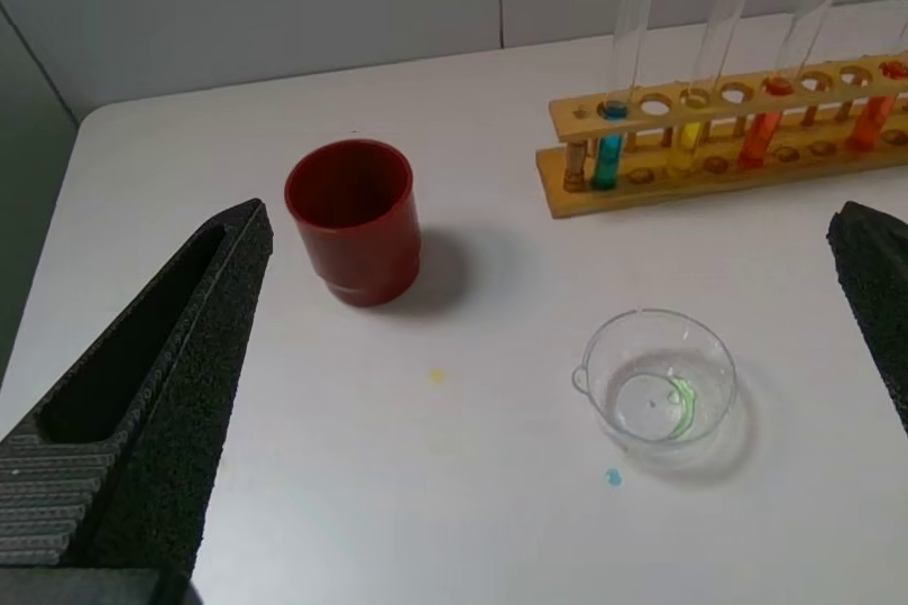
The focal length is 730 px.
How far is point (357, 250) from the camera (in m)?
0.448
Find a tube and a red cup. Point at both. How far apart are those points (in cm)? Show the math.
Tube: at (606, 174), depth ≈ 53.7 cm
Red cup: at (351, 180), depth ≈ 50.2 cm
Gap across the image ≈ 18.2 cm
Depth gap = 53.7 - 50.2 = 3.5 cm
Straight-line distance = √(gap across the image² + depth gap²) = √(18.2² + 3.5²) = 18.5 cm
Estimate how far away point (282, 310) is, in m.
0.504
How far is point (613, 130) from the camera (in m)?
0.483
